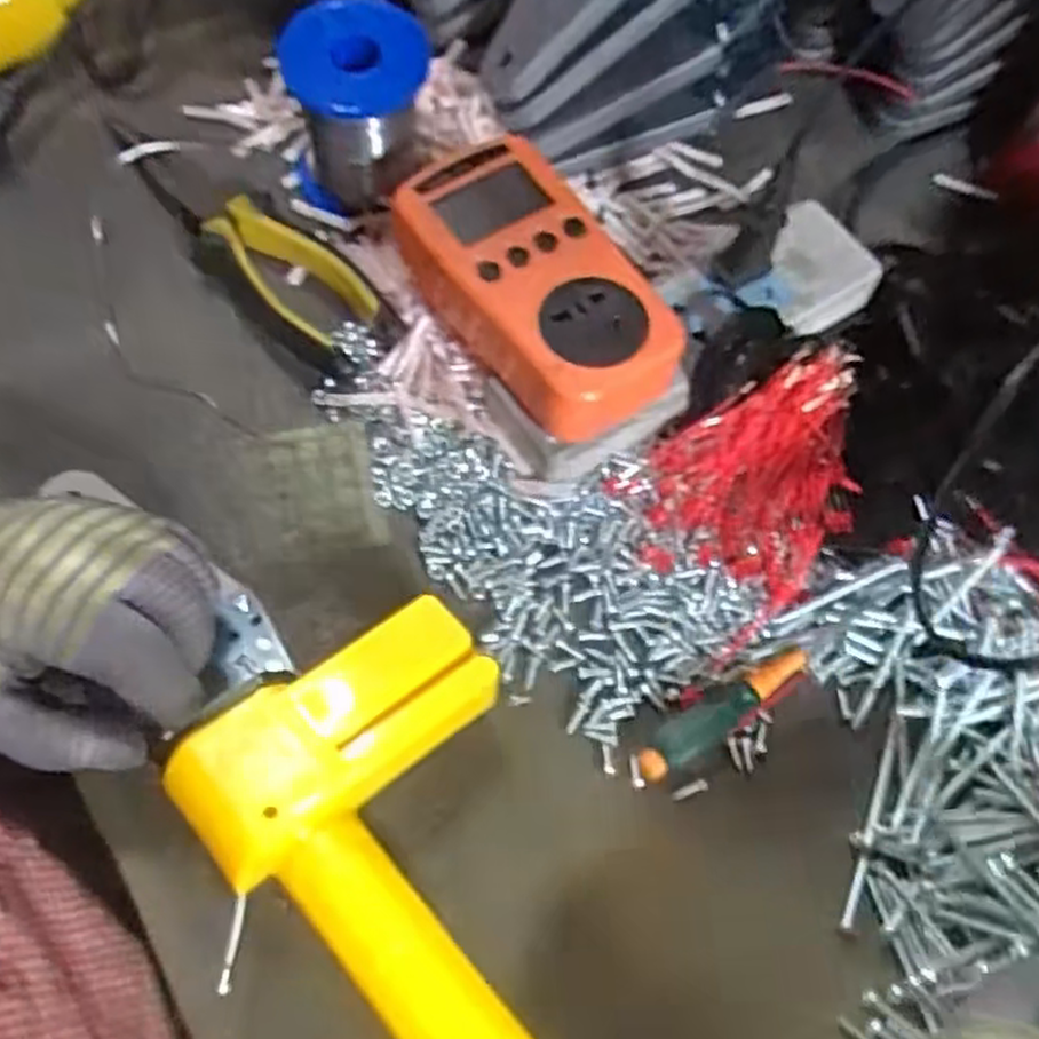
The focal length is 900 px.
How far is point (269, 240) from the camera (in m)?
0.398
